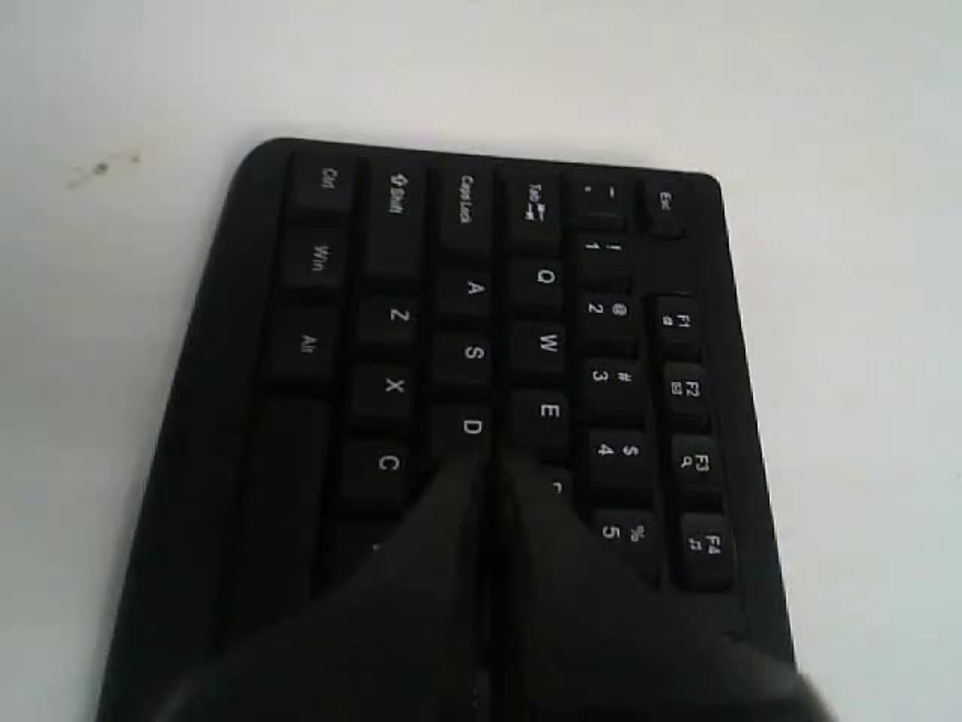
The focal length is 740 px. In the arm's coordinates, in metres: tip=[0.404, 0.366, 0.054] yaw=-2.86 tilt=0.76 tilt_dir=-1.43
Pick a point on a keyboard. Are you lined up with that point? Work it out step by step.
Keyboard: at (406, 309)
Spot straight below the gripper: (441, 572)
Offset right in the image ≈ -0.013 m
Offset up in the image ≈ 0.062 m
Image right, in the arm's axes = (cos(yaw), sin(yaw)) = (cos(-2.86), sin(-2.86)) = (-0.961, -0.278)
Image up, in the arm's axes = (-sin(yaw), cos(yaw)) = (0.278, -0.961)
Move = offset right × image right + offset up × image up = -0.013 × (-0.961, -0.278) + 0.062 × (0.278, -0.961) = (0.030, -0.056) m
Goal = tip + move = (0.404, 0.366) + (0.030, -0.056) = (0.434, 0.310) m
Length of the move = √(0.030² + (-0.056)²) = 0.064 m
Lined up (within 0.02 m)? 0.064 ≥ 0.02, so no
